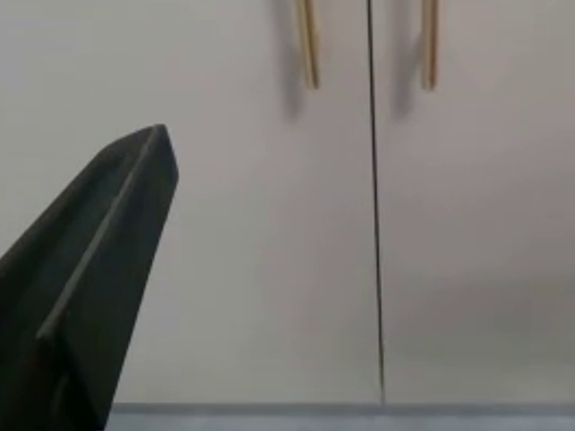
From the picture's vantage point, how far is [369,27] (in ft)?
1.596

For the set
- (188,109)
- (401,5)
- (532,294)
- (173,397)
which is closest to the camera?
(401,5)

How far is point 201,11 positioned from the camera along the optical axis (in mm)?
491

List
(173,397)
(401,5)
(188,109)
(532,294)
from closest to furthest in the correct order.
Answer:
(401,5)
(188,109)
(532,294)
(173,397)

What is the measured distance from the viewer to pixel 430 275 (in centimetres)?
66.9

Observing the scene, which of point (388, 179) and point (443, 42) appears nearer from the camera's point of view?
point (443, 42)

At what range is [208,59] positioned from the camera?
0.519 m

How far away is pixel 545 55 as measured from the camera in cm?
48.3

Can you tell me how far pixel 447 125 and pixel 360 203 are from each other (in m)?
0.110

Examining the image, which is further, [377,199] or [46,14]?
[377,199]

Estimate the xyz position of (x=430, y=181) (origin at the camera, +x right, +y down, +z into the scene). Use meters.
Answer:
(0.118, -0.029, 0.582)

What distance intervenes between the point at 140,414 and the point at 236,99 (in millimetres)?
605

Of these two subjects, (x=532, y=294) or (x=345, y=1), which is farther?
(x=532, y=294)

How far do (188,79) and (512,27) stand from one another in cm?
23.6

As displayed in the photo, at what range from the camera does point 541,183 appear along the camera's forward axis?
57.2 centimetres

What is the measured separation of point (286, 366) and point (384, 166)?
12.50 inches

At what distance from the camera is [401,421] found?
3.129ft

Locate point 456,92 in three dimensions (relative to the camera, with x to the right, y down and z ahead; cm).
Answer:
(12.5, -9.2, 51.4)

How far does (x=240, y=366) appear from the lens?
811 millimetres

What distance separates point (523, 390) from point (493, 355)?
0.083 m

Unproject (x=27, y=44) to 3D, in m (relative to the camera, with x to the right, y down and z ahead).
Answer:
(-0.182, -0.122, 0.527)

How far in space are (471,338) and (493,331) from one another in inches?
0.96

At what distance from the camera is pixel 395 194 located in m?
0.597
